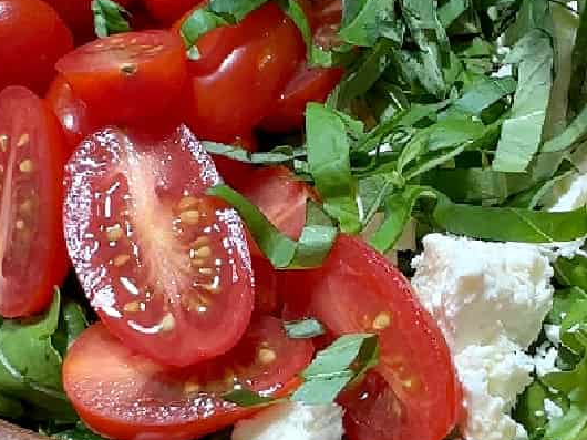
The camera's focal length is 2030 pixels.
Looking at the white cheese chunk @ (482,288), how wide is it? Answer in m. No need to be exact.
0.02 meters.
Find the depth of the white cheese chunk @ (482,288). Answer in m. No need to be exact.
0.33 meters.
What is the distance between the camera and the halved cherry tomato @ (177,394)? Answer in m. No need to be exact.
0.32 meters.
